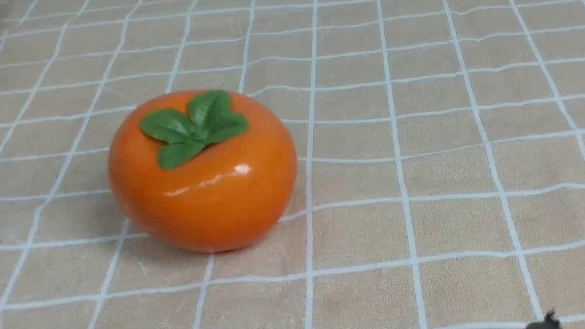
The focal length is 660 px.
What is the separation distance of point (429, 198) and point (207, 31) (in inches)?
9.77

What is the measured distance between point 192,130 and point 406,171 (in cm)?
11.3

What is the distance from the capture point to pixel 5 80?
1.632ft

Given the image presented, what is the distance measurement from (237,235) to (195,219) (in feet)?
0.072

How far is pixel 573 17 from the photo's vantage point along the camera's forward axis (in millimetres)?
435

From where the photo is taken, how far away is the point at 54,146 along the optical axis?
0.421 meters

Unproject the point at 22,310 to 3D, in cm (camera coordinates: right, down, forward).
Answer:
(-12.4, 6.8, 31.8)

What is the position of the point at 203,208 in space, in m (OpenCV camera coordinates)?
(-0.038, 0.019, 0.289)

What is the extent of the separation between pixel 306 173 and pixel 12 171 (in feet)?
0.582

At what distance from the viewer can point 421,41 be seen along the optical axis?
0.445 meters

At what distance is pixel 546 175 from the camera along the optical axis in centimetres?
32.4

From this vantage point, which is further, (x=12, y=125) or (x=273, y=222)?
(x=12, y=125)

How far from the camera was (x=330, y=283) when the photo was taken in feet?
0.967

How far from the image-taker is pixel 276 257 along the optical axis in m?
0.314

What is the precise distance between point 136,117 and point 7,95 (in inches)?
7.95

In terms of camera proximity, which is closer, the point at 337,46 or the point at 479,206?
the point at 479,206

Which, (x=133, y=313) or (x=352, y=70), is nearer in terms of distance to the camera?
(x=133, y=313)

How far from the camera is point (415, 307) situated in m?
0.276

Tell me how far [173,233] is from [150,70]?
0.205 meters

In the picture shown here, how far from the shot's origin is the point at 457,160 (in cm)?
34.6

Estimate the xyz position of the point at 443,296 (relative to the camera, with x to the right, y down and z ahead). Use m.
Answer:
(0.065, 0.057, 0.278)
